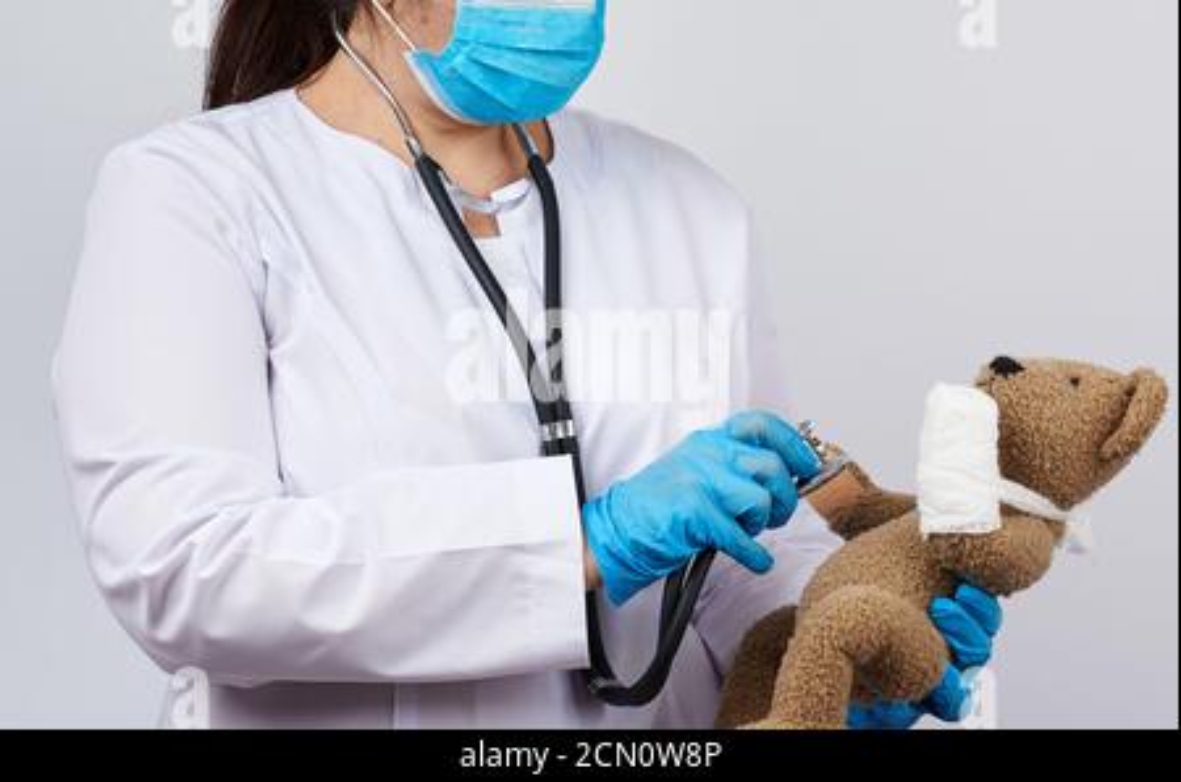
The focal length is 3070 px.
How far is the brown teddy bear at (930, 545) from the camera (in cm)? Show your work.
Edges: (1088, 362), (738, 728)
Physical size: about 28.6 cm
Apparent size = sqrt((1088 - 738)^2 + (728 - 362)^2) = 506 px
Depth = focal length * physical size / apparent size = 3070 * 28.6 / 506 = 173.5 cm
